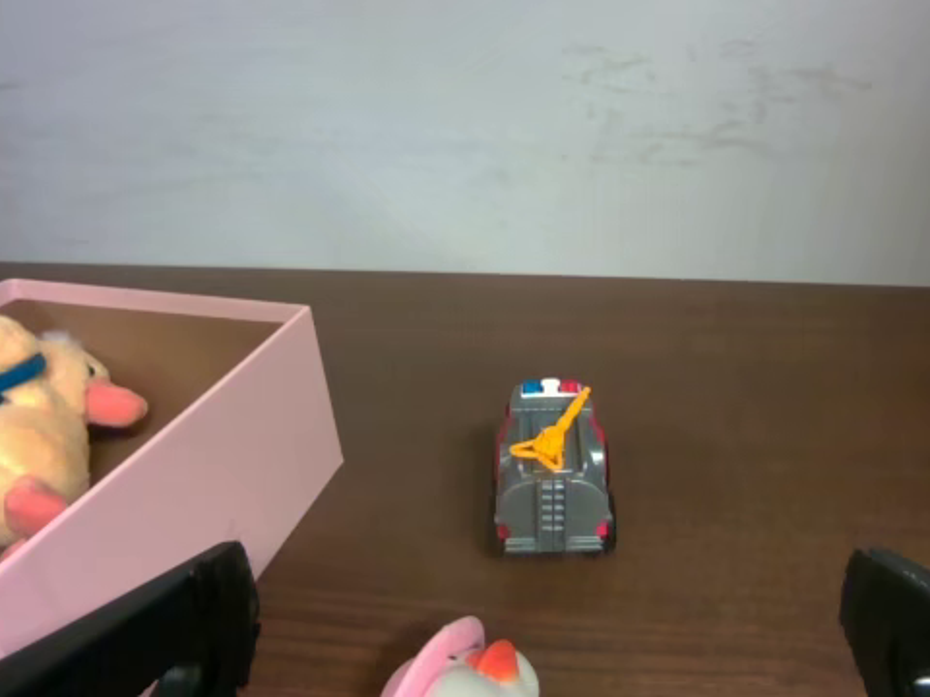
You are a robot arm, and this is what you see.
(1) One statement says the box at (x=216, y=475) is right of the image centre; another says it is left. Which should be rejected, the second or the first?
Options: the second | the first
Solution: the first
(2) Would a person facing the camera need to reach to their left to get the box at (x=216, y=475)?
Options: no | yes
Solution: no
